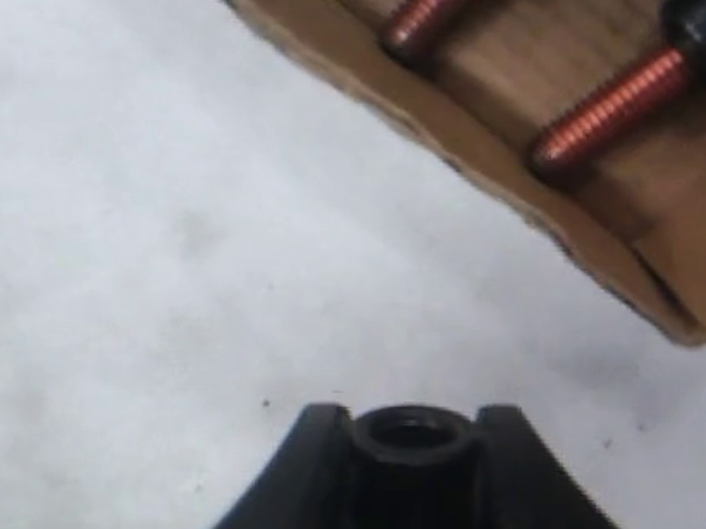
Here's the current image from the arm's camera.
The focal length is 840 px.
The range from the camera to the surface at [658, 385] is 15.7 cm.
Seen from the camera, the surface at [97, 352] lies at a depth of 17.3 cm.
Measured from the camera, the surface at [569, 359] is 15.8 cm away.
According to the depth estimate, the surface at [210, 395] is 17.2 cm from the camera.
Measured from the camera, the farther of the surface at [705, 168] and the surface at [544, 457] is the surface at [705, 168].
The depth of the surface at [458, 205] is 15.3 cm.
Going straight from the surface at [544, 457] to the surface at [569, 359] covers 6.2 cm.
